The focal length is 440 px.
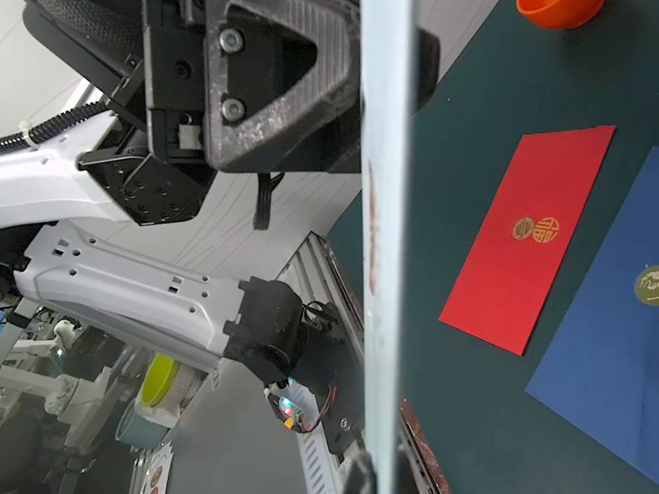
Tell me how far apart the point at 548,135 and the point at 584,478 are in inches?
12.21

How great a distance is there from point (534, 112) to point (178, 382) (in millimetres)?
739

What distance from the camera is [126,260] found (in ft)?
1.480

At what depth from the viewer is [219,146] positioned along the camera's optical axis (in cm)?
16.4

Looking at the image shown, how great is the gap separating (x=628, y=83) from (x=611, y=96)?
17 millimetres

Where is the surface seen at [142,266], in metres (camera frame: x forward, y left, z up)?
(0.455, 0.182, -0.017)

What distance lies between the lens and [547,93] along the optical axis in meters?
0.474

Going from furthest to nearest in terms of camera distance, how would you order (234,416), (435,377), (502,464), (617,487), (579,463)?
(234,416)
(435,377)
(502,464)
(579,463)
(617,487)

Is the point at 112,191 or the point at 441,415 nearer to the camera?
the point at 112,191

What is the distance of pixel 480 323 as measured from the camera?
40.2 centimetres

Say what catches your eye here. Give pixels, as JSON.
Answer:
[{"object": "envelope", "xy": [385, 187]}]

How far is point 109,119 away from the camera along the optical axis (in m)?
0.300

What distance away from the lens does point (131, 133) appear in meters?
0.293

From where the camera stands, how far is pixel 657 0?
411mm

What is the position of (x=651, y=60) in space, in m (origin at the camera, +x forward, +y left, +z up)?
(0.382, -0.305, 0.165)

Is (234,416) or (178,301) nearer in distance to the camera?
(178,301)

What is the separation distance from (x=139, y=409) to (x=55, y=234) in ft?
1.720

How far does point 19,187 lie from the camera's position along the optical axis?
34.6 cm
